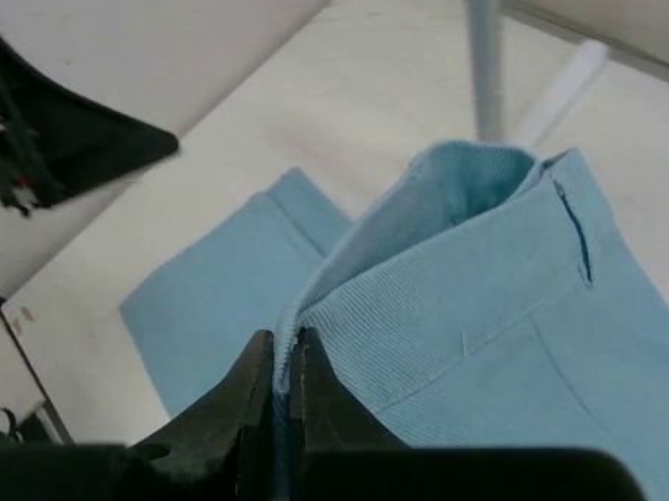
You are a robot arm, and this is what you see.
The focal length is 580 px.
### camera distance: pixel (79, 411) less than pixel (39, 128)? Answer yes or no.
No.

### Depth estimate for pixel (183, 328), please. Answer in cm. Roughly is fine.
62

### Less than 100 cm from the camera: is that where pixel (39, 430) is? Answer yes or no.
Yes.

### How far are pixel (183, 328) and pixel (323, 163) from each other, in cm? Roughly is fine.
25

